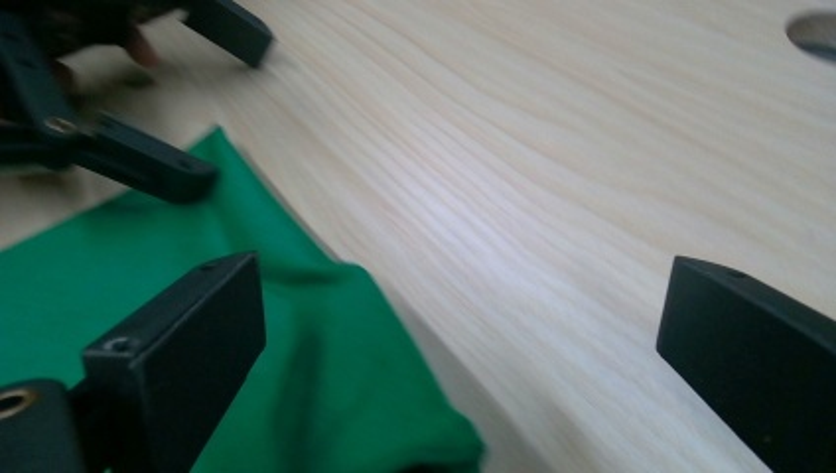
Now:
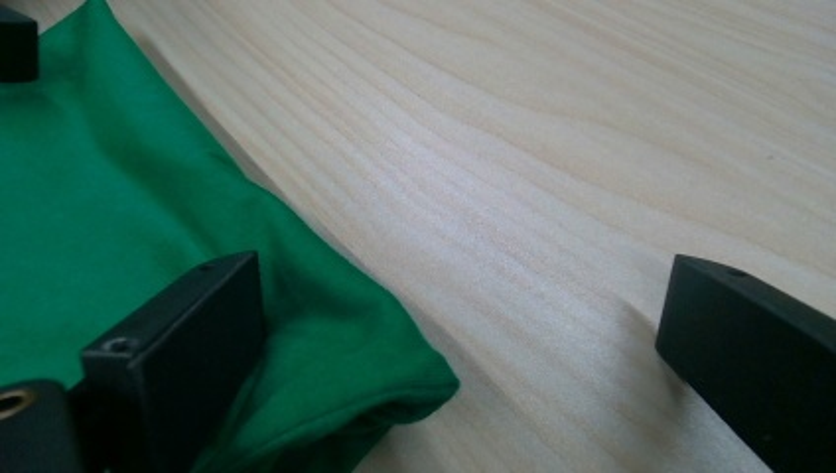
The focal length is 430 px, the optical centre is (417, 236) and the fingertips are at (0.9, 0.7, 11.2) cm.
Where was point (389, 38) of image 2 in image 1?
[493, 123]
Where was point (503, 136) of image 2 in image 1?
[591, 209]
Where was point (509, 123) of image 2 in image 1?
[595, 197]
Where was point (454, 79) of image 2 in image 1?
[550, 160]
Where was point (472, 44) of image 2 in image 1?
[561, 130]
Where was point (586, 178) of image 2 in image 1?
[658, 245]
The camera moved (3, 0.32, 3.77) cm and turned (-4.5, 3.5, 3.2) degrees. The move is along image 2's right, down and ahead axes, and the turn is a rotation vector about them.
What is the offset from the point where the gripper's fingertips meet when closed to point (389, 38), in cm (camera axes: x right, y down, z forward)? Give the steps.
Same point in image 1: (493, 123)
Lens distortion: small
Corrected for the turn = (493, 123) rotated by (4.5, -3.5, -3.2) degrees = (460, 84)
Shift in x = 460 - 389 = 71 px
Pixels from centre = 460 - 417 = 43 px
Depth = (focal length * move right - pixels from centre * move ahead) / shift = (430 * 3 - 43 * 3.77) / 71 = (1290 - 162.11) / 71 = 1127.89 / 71 = 15.9 cm
Right of the camera = (x - centre x) * depth / focal length = (389 - 417) * 15.9 / 430 = -1.0 cm
Down from the camera = (y - centre y) * depth / focal length = (38 - 236) * 15.9 / 430 = -7.3 cm
Offset = (right, down, depth) - fingertips = (-1.0, -7.3, 15.9) - (0.9, 0.7, 11.2) = (-1.9, -8.0, 4.7) cm
Between the fingers? no
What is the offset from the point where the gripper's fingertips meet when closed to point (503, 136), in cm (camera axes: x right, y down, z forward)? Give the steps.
Same point in image 1: (591, 209)
Lens distortion: small
Corrected for the turn = (591, 209) rotated by (4.5, -3.5, -3.2) degrees = (560, 167)
Shift in x = 560 - 503 = 57 px
Pixels from centre = 560 - 417 = 143 px
Depth = (focal length * move right - pixels from centre * move ahead) / shift = (430 * 3 - 143 * 3.77) / 57 = (1290 - 539.11) / 57 = 750.89 / 57 = 13.2 cm
Right of the camera = (x - centre x) * depth / focal length = (503 - 417) * 13.2 / 430 = 2.6 cm
Down from the camera = (y - centre y) * depth / focal length = (136 - 236) * 13.2 / 430 = -3.1 cm
Offset = (right, down, depth) - fingertips = (2.6, -3.1, 13.2) - (0.9, 0.7, 11.2) = (1.7, -3.8, 2.0) cm
Between the fingers? no
